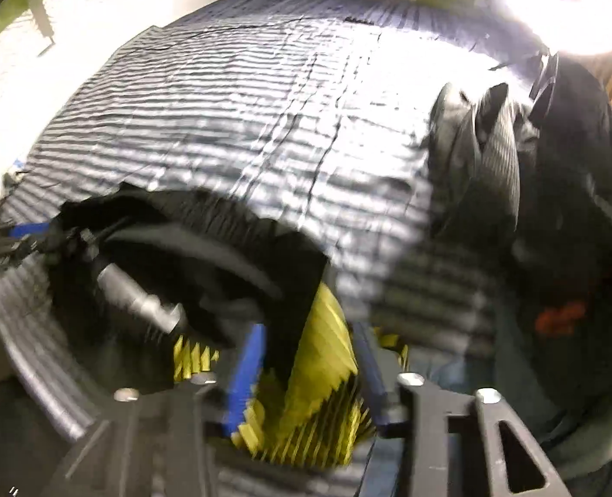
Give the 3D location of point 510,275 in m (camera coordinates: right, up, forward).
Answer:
(0.208, -0.024, 0.214)

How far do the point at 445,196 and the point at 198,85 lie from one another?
0.41m

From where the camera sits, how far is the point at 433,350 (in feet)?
0.63

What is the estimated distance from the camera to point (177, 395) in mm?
64

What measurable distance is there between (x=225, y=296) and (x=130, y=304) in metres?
0.08

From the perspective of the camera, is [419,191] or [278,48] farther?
[278,48]

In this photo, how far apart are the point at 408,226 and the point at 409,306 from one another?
0.240ft

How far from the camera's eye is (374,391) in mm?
71

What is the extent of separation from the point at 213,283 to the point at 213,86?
0.35m

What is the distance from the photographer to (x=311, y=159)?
0.27 meters

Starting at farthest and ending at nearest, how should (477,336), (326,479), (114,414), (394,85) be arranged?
(394,85) > (477,336) > (326,479) > (114,414)

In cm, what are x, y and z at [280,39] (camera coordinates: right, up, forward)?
(-5.2, 43.2, 42.9)

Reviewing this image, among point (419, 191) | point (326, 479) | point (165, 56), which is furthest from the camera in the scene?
point (165, 56)

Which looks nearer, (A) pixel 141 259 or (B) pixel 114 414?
(B) pixel 114 414

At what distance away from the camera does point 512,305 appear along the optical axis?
0.678 feet

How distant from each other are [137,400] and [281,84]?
16.03 inches

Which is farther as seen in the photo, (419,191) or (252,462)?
(419,191)

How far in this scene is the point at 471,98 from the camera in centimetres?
29.9

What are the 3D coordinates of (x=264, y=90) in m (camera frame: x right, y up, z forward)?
(-0.060, 0.231, 0.340)

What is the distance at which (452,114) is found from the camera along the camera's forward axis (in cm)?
26.0

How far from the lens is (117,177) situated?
0.938 feet

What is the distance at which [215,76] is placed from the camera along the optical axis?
1.215ft

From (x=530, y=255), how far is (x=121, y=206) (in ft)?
1.28
